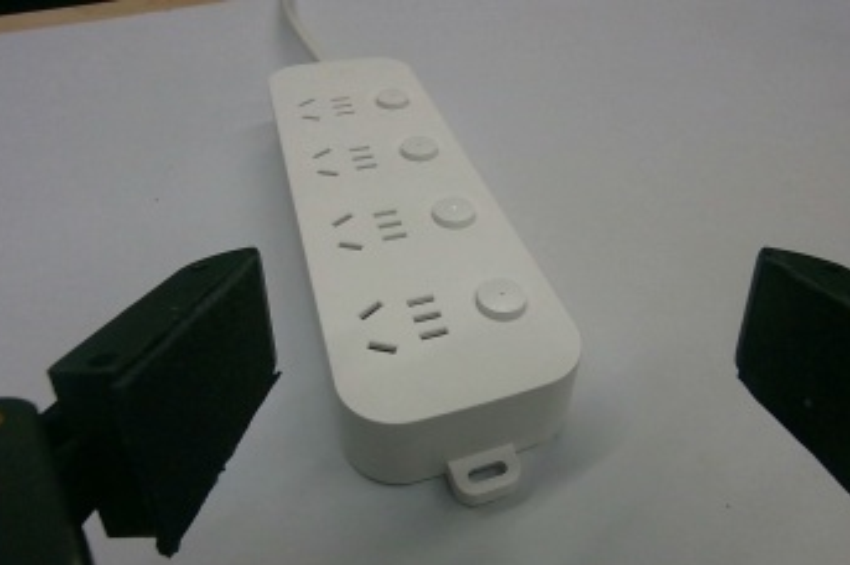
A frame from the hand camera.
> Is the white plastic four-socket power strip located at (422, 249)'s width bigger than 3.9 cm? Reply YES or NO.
YES
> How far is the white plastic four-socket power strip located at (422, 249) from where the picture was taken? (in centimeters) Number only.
18
